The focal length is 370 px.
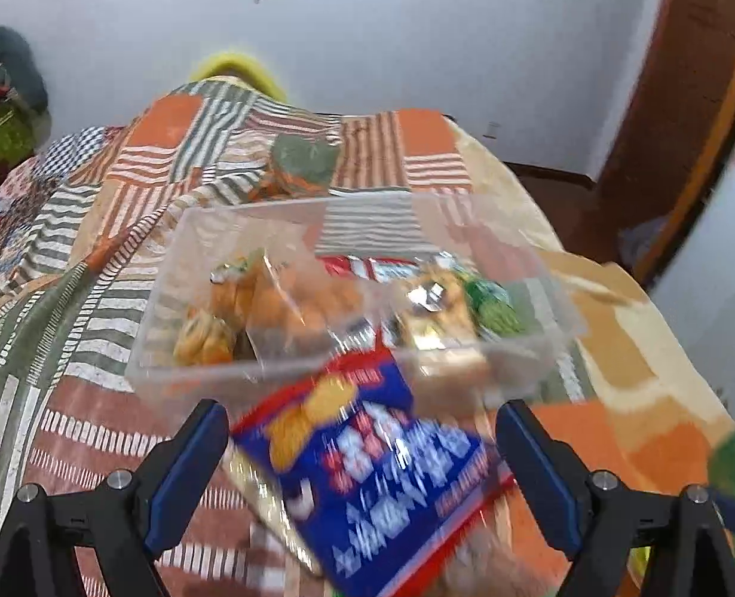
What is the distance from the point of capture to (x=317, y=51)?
1.248m

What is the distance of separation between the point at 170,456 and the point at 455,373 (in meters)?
0.160

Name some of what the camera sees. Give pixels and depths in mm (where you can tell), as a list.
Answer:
- blue snack bag (369, 485): 115 mm
- clear plastic bin (228, 381)

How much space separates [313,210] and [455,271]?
121 millimetres

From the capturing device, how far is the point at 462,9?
46.81 inches

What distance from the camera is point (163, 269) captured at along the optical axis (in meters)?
0.207

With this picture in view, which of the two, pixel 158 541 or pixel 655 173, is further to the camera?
pixel 655 173

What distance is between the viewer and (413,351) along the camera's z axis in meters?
0.172

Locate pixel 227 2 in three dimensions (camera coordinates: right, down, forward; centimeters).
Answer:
(-52.9, -113.7, 99.0)

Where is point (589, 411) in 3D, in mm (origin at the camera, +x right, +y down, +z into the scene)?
(167, 84, 231)

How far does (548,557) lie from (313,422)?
16.2 cm

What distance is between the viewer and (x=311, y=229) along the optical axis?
0.970 ft

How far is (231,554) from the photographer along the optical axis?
150 millimetres

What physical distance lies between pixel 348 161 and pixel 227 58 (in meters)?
1.070

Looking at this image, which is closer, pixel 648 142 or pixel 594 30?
pixel 594 30

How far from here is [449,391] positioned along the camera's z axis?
21.5 centimetres

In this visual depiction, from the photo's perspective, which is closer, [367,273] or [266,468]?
[266,468]

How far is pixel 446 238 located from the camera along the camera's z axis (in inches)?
12.65
